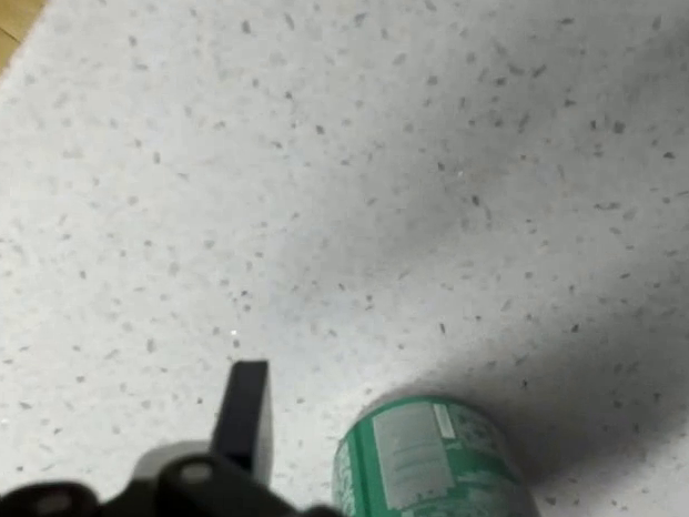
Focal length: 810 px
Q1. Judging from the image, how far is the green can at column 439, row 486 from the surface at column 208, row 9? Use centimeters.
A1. 13.0 cm

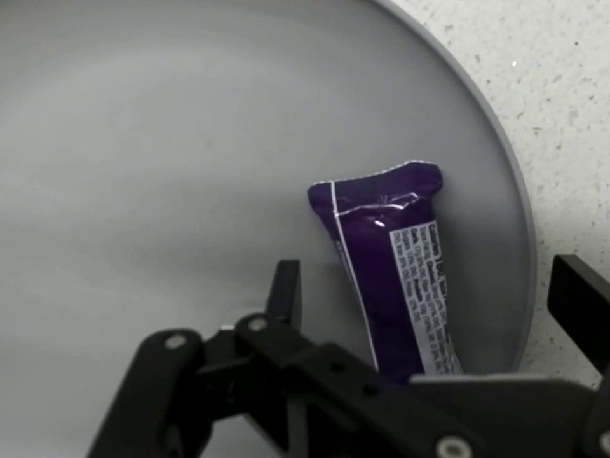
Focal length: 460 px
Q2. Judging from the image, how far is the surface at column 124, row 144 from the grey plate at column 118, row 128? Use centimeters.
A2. 0.6 cm

